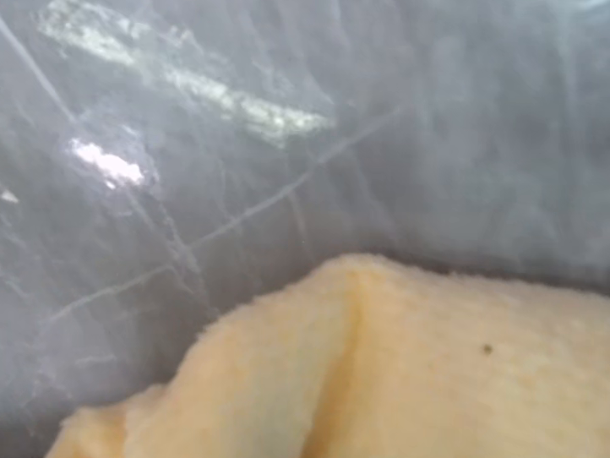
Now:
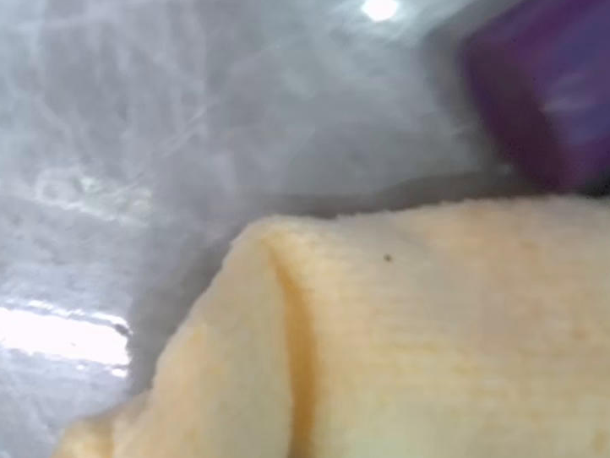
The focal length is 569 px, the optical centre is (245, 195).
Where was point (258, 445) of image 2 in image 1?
moved
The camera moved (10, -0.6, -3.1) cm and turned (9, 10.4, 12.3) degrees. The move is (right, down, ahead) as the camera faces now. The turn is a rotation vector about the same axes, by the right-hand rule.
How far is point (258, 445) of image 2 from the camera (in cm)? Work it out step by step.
Match in image 1: it moved, so can't triangulate
Depth ~ 7.6 cm
